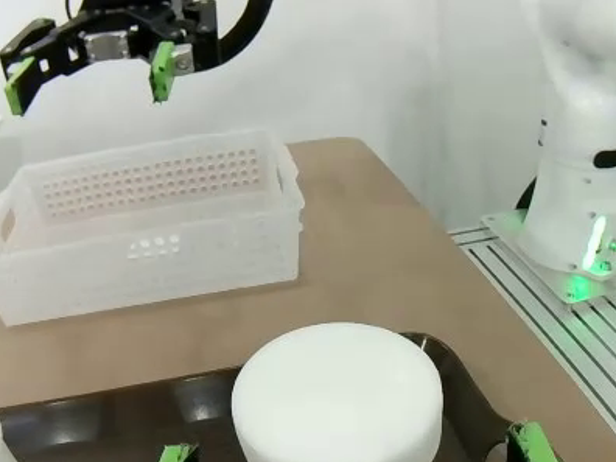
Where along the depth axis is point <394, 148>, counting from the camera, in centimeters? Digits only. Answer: 143.3
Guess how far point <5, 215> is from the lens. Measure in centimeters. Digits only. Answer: 50.3
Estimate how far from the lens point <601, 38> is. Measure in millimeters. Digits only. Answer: 533
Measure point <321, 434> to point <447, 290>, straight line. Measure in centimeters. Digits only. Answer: 36.5
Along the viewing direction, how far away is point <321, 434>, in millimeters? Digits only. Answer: 110
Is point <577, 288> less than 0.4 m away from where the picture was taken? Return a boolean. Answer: False
